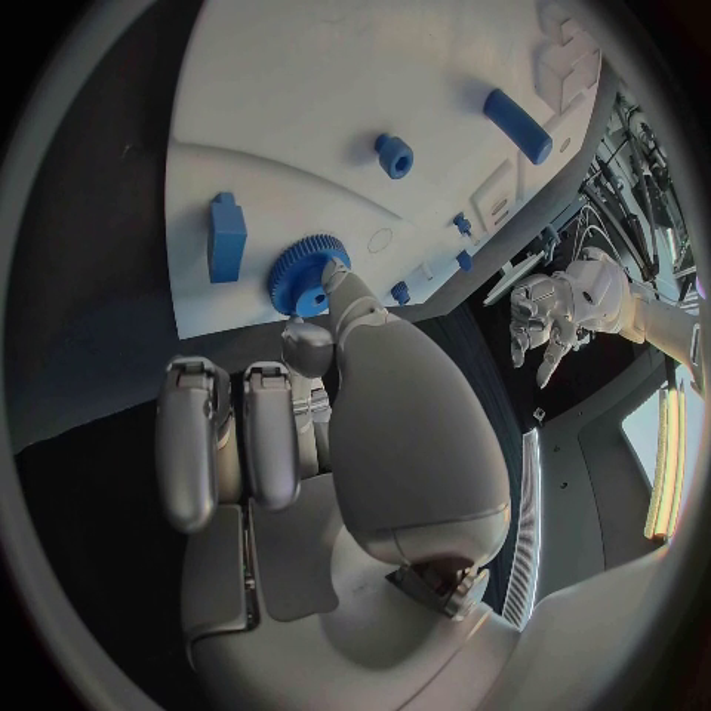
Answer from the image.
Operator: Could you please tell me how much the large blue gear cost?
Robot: I'm sorry, but the price of the gear can't be told from this photo.
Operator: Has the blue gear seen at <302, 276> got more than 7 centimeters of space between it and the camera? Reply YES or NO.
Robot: YES.
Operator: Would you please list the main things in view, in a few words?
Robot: Robot hands, white board, assorted blue parts
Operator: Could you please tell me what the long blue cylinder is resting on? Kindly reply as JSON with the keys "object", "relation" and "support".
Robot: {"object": "long blue cylinder", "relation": "on", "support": "white board"}
